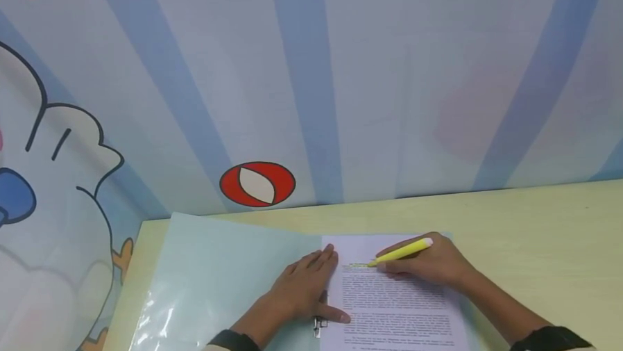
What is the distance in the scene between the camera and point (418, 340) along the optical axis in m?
0.528

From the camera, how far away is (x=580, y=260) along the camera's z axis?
0.600 meters

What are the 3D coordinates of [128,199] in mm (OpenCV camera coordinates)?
(-369, 52, 685)

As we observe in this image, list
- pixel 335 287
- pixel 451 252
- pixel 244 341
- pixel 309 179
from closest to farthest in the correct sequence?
pixel 244 341, pixel 451 252, pixel 335 287, pixel 309 179

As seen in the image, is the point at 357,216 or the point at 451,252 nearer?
the point at 451,252

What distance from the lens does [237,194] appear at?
68.0 cm

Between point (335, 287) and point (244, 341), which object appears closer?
point (244, 341)

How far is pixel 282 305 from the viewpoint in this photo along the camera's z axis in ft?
1.539

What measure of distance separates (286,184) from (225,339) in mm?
337

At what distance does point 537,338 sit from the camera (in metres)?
0.411

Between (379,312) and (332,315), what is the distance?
74 millimetres

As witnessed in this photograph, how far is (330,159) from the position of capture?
0.616m

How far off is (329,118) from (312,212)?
25.3 cm

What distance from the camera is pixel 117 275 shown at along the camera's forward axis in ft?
2.005

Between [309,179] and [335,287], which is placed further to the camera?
[309,179]

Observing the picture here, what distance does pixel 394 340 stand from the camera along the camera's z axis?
1.738ft

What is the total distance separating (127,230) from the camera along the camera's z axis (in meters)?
0.676

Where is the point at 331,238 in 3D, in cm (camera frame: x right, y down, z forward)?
(3.8, 12.8, 66.7)

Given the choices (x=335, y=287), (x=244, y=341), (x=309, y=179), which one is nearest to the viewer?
(x=244, y=341)

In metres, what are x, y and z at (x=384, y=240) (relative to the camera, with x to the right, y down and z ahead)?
(0.129, 0.127, 0.651)

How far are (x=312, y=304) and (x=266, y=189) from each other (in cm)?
25.8

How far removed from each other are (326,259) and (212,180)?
257 mm

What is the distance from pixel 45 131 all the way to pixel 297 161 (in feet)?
1.299
